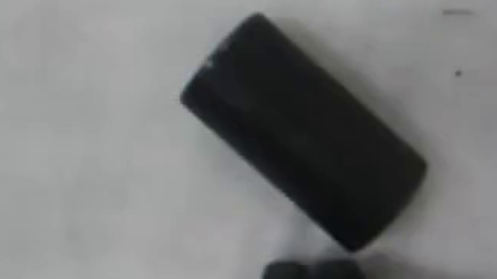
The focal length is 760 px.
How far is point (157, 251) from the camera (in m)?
0.13
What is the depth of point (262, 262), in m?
0.13
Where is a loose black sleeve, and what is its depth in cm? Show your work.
Pixel: (308, 134)
Opposite edges: (214, 51), (398, 215)
Apparent size = √((398 − 214)² + (215 − 51)²) = 246 px
Real size ≈ 3.6 cm
Distance = focal length × real size / apparent size = 760 × 3.6 / 246 = 11.1 cm
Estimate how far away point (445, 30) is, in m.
0.12
